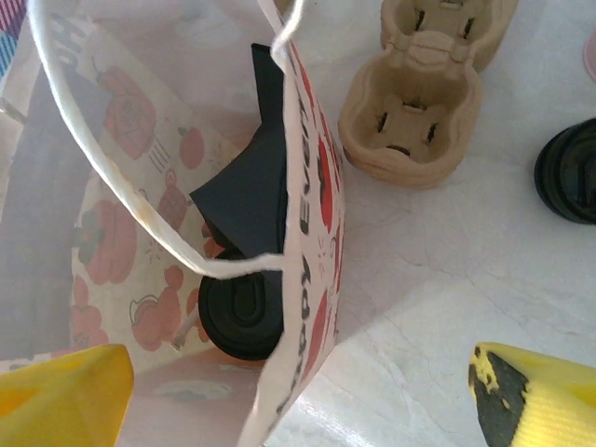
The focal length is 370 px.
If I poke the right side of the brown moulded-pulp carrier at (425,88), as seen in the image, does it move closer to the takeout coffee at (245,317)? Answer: yes
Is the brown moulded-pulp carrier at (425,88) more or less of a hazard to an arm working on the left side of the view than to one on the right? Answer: less
